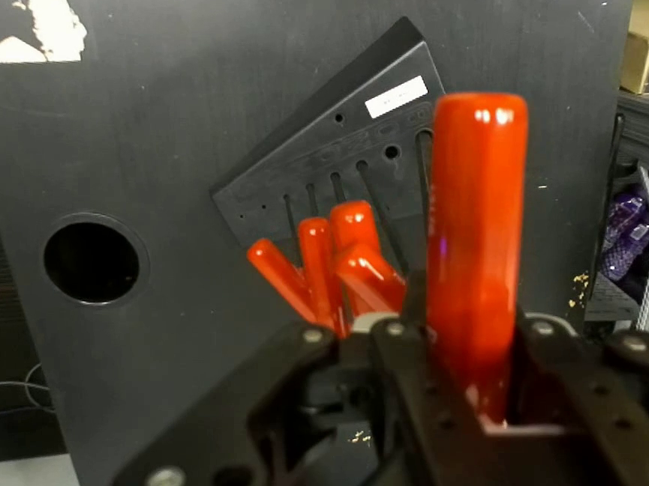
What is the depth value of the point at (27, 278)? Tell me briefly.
The camera is 45.4 centimetres from the point at (27, 278).
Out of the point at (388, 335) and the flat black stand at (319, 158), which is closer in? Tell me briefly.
Going with the point at (388, 335).
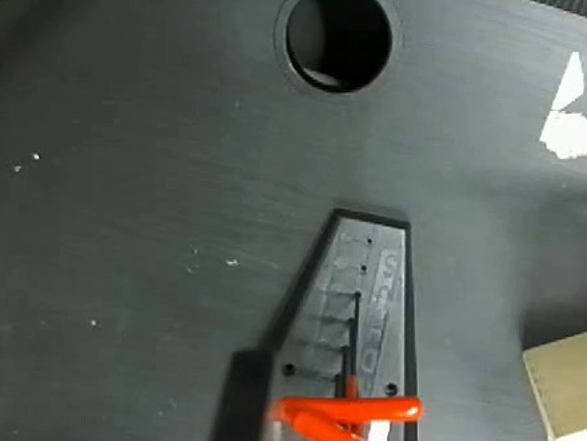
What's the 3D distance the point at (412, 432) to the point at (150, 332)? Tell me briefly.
roughly 21.5 centimetres
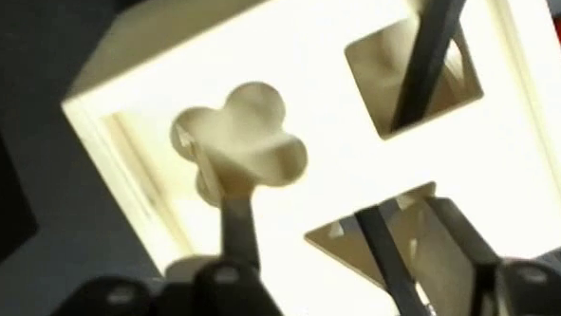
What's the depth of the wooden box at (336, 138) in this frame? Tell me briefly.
Around 22.3 centimetres.
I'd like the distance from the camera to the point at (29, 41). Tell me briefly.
It's about 32.9 centimetres away.
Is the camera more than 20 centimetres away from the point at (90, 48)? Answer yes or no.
Yes
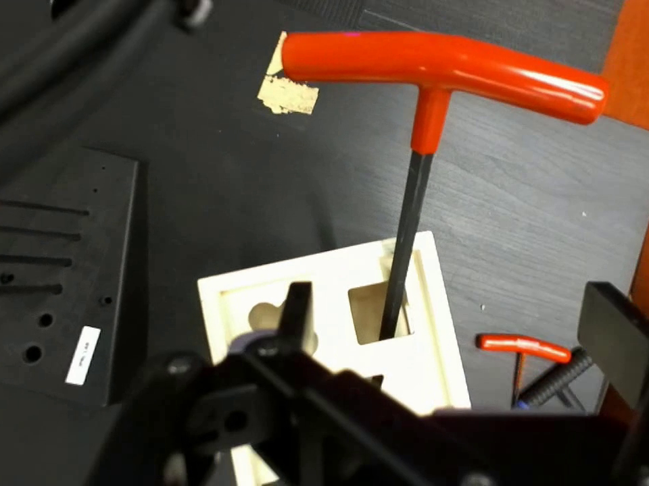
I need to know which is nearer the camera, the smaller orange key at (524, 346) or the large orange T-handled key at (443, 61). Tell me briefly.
The large orange T-handled key is in front.
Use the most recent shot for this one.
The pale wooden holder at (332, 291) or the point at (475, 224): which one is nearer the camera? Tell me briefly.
Closer: the pale wooden holder at (332, 291)
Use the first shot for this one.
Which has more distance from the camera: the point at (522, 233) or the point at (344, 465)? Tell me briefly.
The point at (344, 465) sits farther back.
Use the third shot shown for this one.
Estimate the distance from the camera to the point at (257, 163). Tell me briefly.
Maybe 23.3 centimetres.
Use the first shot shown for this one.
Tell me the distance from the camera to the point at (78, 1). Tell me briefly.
I'd estimate 37.5 centimetres.
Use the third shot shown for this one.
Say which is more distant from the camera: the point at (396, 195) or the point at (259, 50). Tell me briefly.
The point at (396, 195), it's more distant.
